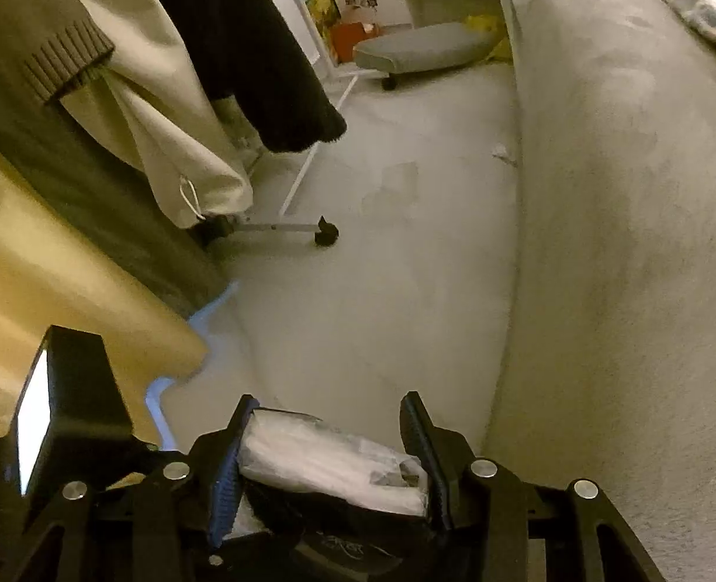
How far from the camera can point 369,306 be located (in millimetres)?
628

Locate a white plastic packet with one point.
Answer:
[330, 469]

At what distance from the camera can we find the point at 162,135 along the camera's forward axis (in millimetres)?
330

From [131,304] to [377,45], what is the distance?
1.040 meters

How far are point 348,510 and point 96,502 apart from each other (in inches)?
2.35

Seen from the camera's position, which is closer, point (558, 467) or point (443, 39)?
point (558, 467)

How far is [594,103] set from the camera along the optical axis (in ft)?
0.670

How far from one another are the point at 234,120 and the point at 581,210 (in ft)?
1.699

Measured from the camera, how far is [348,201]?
2.556 feet

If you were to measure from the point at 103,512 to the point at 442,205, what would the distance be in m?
0.725

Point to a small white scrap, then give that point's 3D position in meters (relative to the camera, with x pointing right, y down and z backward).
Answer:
[502, 153], at (0.335, -0.316, -0.736)

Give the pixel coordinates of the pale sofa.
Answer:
[651, 264]

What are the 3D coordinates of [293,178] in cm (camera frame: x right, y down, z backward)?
(-15.3, -27.2, -82.6)

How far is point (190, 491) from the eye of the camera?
6.4 cm

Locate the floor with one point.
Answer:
[359, 293]

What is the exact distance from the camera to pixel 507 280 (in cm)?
57.8

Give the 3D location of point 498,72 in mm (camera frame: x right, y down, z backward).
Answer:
(464, -702, -934)

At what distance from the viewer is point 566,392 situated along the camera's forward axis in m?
0.162

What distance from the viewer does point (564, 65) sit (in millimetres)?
279

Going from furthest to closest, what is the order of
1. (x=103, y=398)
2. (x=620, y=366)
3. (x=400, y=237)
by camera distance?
(x=400, y=237), (x=620, y=366), (x=103, y=398)

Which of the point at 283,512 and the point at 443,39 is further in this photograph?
the point at 443,39
